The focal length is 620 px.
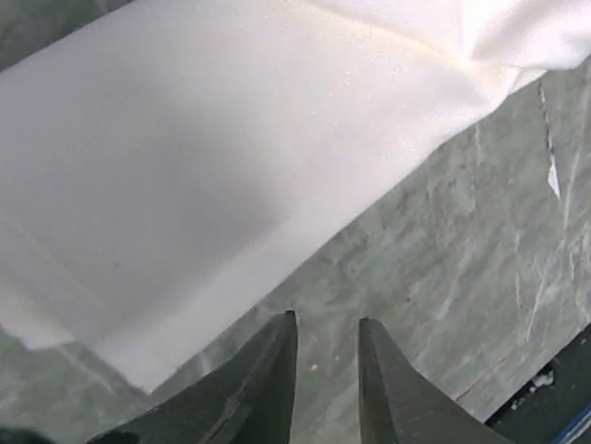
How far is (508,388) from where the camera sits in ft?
1.084

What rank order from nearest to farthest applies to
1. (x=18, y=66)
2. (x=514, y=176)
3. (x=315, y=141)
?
(x=18, y=66) → (x=315, y=141) → (x=514, y=176)

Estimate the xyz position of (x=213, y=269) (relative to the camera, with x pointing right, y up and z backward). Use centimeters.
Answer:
(-2.3, -1.3, -17.5)

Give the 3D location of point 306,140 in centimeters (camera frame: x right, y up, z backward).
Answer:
(0.4, 2.4, -18.5)

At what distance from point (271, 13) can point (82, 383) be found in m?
0.129

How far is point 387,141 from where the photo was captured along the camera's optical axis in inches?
7.84

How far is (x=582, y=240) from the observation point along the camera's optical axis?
32.0 cm

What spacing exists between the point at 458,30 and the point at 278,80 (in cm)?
6.8

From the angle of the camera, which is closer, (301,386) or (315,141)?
(315,141)

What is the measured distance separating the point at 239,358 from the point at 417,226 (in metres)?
0.155

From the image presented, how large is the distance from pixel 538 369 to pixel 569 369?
0.096ft

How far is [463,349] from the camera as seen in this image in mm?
296

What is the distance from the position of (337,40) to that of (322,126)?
0.025 metres

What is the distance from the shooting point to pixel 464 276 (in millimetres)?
280

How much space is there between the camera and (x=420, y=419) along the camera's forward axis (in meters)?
0.083

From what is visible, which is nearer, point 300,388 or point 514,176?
point 300,388

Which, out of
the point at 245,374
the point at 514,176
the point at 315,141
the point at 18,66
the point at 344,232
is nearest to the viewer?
the point at 245,374

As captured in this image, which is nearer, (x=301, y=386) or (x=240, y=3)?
(x=240, y=3)

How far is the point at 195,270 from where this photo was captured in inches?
6.78

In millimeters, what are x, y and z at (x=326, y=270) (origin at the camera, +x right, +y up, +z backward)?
(12, -19, -237)

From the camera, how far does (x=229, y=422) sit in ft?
0.275

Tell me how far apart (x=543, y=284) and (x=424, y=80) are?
6.49 inches

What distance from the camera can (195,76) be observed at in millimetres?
165
